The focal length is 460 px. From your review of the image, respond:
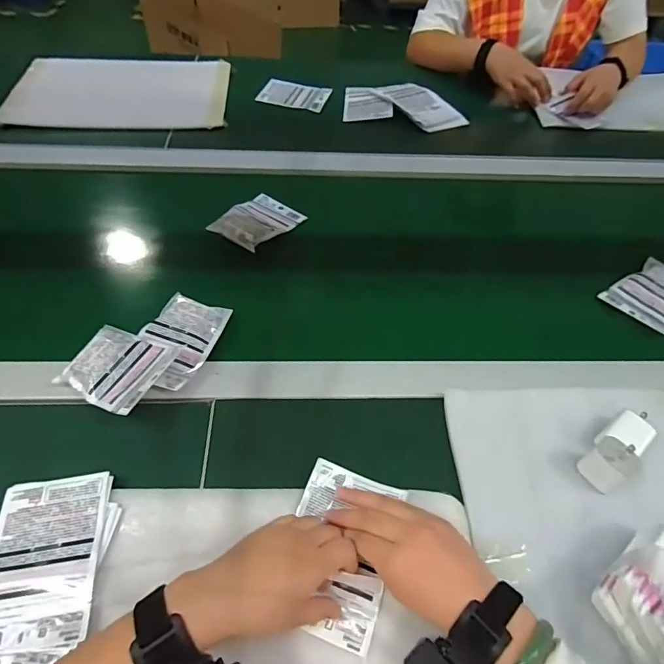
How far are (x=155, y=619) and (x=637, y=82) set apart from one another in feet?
4.290

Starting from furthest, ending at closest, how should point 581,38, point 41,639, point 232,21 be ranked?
point 232,21 → point 581,38 → point 41,639

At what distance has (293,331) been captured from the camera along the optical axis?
883 mm

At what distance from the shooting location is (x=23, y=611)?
38.0 centimetres

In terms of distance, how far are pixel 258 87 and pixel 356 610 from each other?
0.960 metres

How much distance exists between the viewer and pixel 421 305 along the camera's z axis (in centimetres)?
86.1

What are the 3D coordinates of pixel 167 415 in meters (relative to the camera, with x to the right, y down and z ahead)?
(-0.181, 0.093, 0.507)

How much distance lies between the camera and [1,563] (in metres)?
0.401

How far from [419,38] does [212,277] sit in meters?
0.735

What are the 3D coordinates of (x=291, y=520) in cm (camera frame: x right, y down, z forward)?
(-3.5, 16.4, 39.9)

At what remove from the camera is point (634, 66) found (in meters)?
1.043

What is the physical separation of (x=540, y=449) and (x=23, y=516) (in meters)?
0.532

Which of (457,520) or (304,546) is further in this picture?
(457,520)

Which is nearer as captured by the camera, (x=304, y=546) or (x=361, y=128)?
(x=304, y=546)

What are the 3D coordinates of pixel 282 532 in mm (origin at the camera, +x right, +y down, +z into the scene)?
(-41, 165, 379)

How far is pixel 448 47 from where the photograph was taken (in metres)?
1.010

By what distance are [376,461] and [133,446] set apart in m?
0.302

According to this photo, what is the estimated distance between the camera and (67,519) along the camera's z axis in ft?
1.400

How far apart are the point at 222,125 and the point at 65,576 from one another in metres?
0.764

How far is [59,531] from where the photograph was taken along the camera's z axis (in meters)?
0.422

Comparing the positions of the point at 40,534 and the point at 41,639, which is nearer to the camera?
the point at 41,639

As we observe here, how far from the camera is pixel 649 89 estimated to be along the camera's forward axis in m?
1.014

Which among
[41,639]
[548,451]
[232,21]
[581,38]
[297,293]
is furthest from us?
[232,21]
